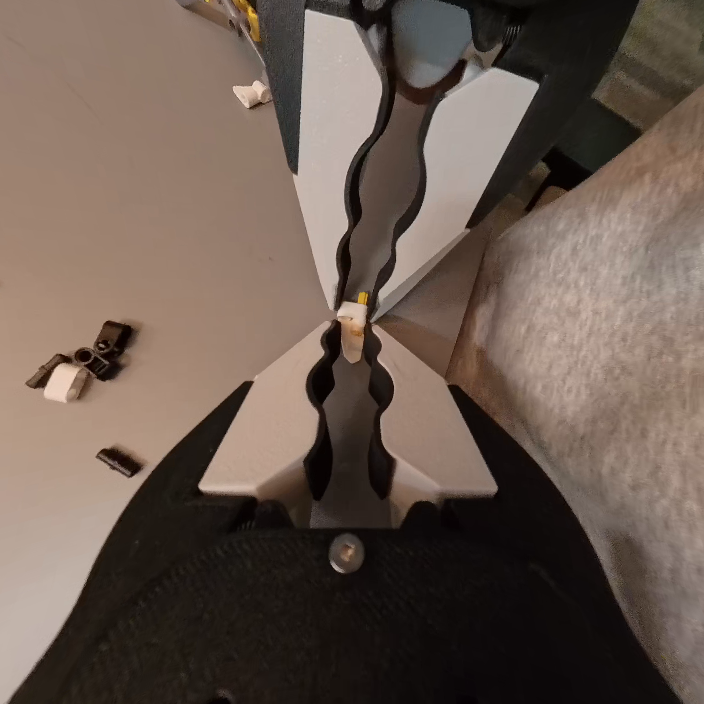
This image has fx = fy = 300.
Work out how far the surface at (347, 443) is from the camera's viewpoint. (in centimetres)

14.4 centimetres.

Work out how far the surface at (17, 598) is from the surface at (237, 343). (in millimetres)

Approximately 122 millimetres.

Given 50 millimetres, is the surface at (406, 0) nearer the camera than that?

no

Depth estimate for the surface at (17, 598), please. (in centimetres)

About 10.9 centimetres from the camera.

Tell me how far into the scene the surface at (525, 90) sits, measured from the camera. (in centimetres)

It's about 8.0 centimetres away.

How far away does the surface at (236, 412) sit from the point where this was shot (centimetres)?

That's 8.3 centimetres.

